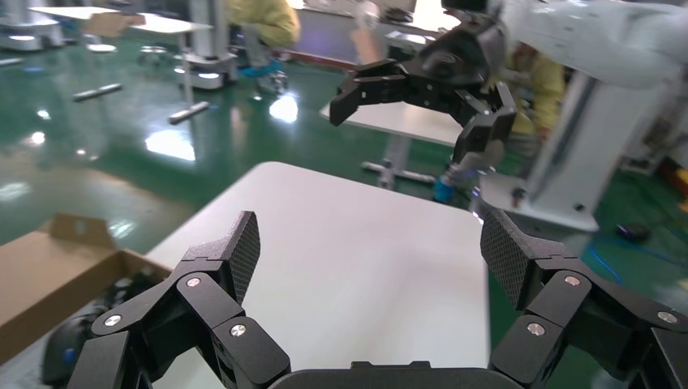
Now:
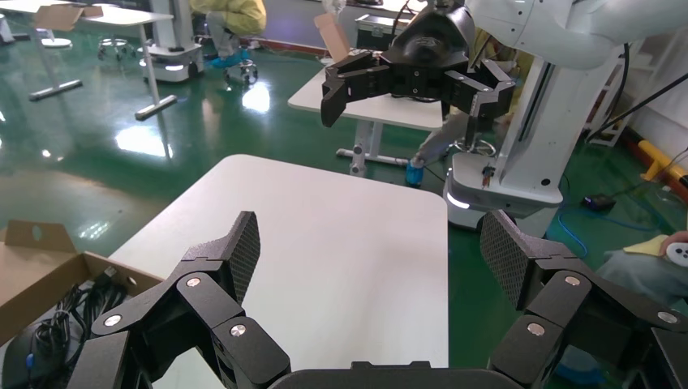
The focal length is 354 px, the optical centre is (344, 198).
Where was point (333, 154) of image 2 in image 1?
[359, 167]
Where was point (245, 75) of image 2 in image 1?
[275, 86]
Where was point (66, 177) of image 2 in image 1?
[99, 176]
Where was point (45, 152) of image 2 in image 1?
[81, 151]
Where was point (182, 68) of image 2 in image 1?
[217, 76]
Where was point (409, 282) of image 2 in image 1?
[445, 303]
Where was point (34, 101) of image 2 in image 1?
[76, 102]
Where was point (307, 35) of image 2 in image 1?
[337, 49]
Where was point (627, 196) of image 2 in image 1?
[664, 227]
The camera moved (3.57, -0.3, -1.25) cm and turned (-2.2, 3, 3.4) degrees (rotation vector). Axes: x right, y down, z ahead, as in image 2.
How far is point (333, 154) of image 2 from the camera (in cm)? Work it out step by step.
In image 1: (359, 167)
Lens distortion: small
Without the rotation = (359, 167) rotated by (2.2, -3, -3.4) degrees = (338, 153)
Shift in x = 338 − 333 = 5 px, too small to triangulate
Depth by eye ≈ 269.4 cm
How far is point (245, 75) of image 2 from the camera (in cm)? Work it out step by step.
In image 1: (275, 86)
Lens distortion: small
Without the rotation = (275, 86) rotated by (2.2, -3, -3.4) degrees = (247, 74)
Shift in x = 247 − 245 = 2 px, too small to triangulate
Depth by eye ≈ 386.8 cm
